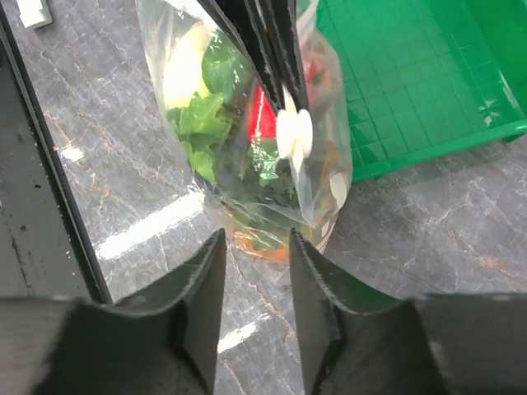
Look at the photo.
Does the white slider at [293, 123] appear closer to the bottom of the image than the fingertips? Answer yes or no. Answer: no
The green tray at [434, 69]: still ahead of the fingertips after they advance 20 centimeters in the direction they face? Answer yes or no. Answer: yes
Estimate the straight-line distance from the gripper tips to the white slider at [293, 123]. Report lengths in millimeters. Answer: 64 millimeters
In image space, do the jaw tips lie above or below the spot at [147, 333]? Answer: above
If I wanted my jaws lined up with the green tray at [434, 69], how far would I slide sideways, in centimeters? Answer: 20.8 centimeters right
